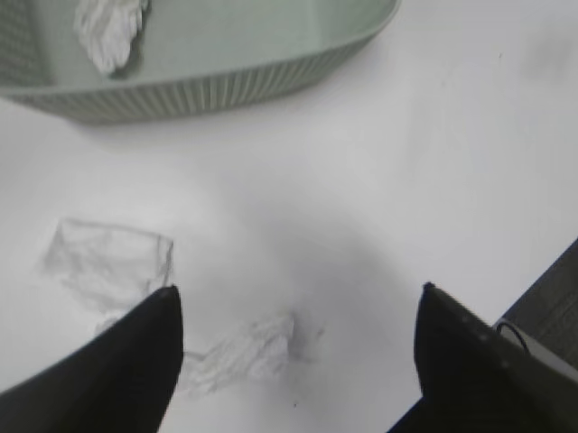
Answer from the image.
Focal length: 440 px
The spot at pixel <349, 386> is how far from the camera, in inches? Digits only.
11.0
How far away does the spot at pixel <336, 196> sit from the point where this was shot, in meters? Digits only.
0.286
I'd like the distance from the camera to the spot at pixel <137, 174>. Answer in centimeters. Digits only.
26.7
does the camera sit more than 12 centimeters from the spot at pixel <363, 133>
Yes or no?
yes
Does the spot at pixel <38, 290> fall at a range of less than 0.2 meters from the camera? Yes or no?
no
